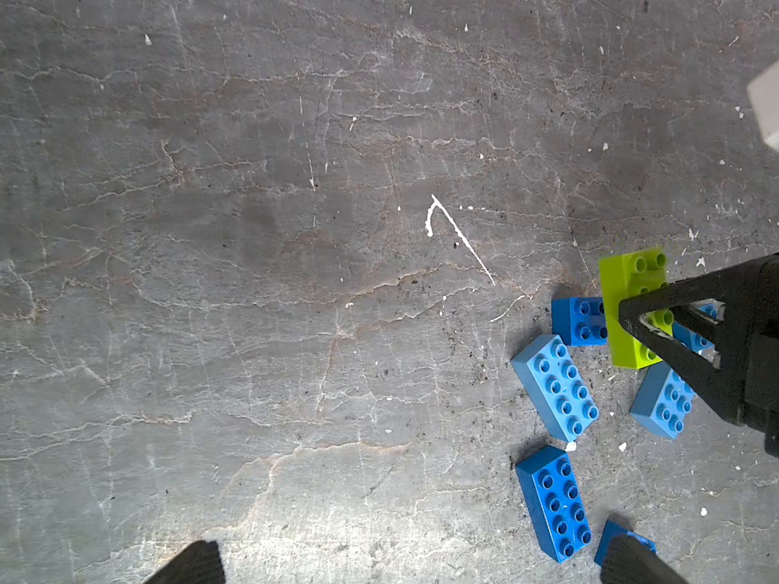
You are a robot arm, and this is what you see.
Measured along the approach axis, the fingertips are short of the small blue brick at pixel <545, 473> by 133 millimetres.
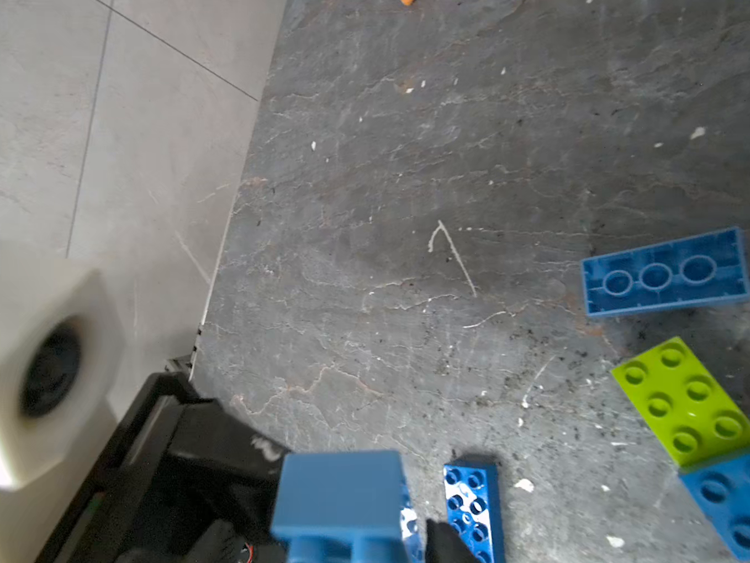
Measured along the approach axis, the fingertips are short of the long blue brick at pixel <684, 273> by 120 millimetres.
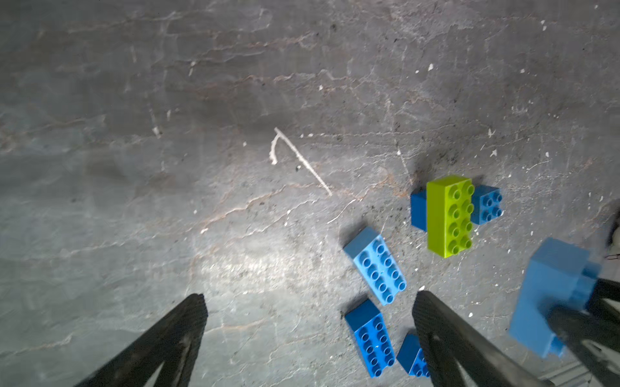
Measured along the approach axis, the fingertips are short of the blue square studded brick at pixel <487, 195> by 140 millimetres.
